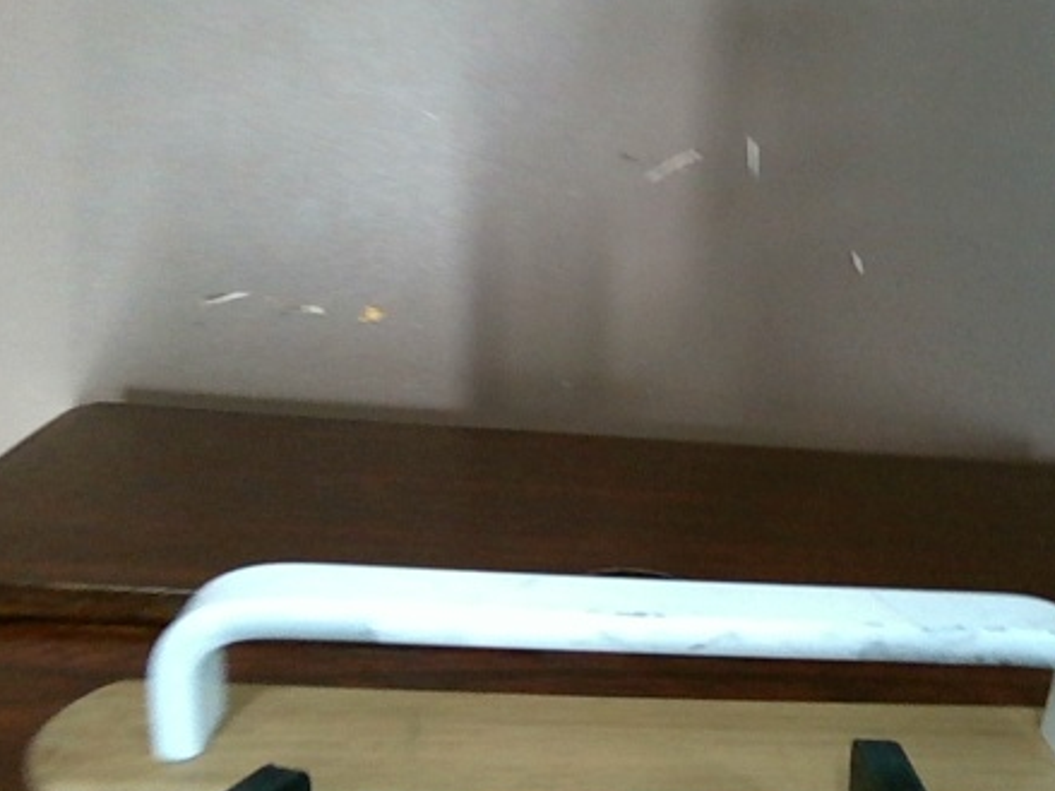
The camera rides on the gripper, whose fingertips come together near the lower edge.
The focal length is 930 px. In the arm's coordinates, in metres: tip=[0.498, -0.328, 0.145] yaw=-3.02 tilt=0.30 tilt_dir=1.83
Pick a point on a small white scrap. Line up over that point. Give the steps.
Small white scrap: pixel (683, 159)
Going straight down, the gripper lands at: (576, 761)
Offset right in the picture ≈ 0.033 m
Offset up in the picture ≈ 0.083 m
Picture right, in the arm's axes = (cos(yaw), sin(yaw)) = (cos(-3.02), sin(-3.02)) = (-0.993, -0.121)
Picture up, in the arm's axes = (-sin(yaw), cos(yaw)) = (0.121, -0.993)
Move = offset right × picture right + offset up × picture up = 0.033 × (-0.993, -0.121) + 0.083 × (0.121, -0.993) = (-0.023, -0.086) m
New position = tip + move = (0.498, -0.328) + (-0.023, -0.086) = (0.475, -0.414) m
Distance to move = √((-0.023)² + (-0.086)²) = 0.089 m
Lined up before the move (within 0.02 m)? 0.089 ≥ 0.02, so no
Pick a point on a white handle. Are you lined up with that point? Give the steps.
White handle: pixel (277, 602)
Going straight down, the gripper lands at: (576, 761)
Offset right in the picture ≈ -0.046 m
Offset up in the picture ≈ 0.037 m
Picture right, in the arm's axes = (cos(yaw), sin(yaw)) = (cos(-3.02), sin(-3.02)) = (-0.993, -0.121)
Picture up, in the arm's axes = (-sin(yaw), cos(yaw)) = (0.121, -0.993)
Move = offset right × picture right + offset up × picture up = -0.046 × (-0.993, -0.121) + 0.037 × (0.121, -0.993) = (0.050, -0.031) m
New position = tip + move = (0.498, -0.328) + (0.050, -0.031) = (0.548, -0.359) m
Distance to move = √(0.050² + (-0.031)²) = 0.059 m
Lined up (within 0.02 m)? 0.059 ≥ 0.02, so no
